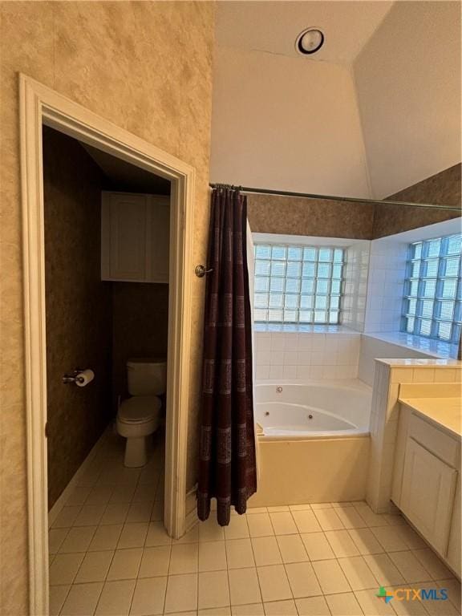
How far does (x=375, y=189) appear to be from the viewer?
8.44 feet

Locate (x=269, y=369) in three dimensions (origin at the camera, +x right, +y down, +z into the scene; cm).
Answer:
(41, 64, 273)

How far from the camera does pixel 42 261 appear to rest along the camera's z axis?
83cm

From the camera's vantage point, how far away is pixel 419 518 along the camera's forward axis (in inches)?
56.4

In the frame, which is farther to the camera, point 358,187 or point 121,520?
point 358,187

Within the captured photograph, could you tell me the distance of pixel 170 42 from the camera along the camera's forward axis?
1.13 metres

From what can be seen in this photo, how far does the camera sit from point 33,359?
81 cm

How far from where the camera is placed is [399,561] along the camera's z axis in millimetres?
1383

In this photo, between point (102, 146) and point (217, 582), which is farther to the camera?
point (217, 582)

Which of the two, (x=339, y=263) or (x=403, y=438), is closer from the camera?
(x=403, y=438)

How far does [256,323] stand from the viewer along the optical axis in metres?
3.05

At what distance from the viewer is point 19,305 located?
78 centimetres

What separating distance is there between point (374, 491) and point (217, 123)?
115 inches

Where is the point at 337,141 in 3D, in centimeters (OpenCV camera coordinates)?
(92, -145, 227)

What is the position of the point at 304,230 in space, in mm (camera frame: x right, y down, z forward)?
(755, -797, 2686)

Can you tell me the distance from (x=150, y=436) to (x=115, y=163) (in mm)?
2232

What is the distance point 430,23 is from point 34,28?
1.99 meters

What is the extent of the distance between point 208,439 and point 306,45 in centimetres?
255

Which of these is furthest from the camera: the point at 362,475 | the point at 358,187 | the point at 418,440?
the point at 358,187

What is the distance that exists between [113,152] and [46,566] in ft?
5.04

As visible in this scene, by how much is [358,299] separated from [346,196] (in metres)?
1.09

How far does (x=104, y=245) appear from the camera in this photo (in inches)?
89.4

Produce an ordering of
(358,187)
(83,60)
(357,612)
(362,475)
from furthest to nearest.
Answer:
(358,187), (362,475), (357,612), (83,60)
